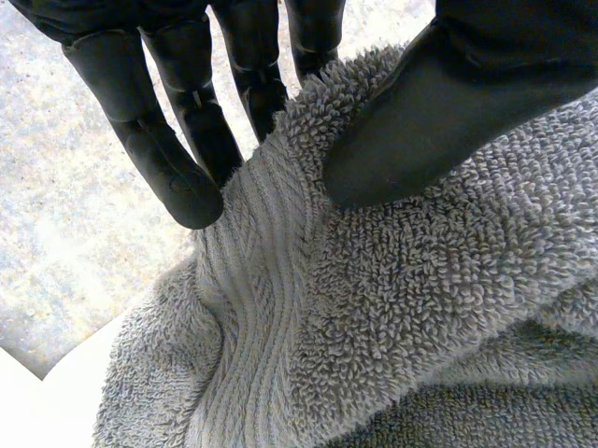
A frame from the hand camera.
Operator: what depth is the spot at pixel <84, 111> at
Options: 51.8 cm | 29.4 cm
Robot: 51.8 cm
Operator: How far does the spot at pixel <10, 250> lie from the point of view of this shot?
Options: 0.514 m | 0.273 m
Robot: 0.514 m
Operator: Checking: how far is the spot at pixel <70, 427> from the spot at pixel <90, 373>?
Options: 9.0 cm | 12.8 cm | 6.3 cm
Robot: 9.0 cm
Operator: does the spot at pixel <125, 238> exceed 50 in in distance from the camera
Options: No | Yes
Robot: No
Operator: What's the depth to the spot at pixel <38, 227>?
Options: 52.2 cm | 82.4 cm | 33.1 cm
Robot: 52.2 cm
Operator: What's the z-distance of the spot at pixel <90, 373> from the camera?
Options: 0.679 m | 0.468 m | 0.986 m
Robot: 0.468 m
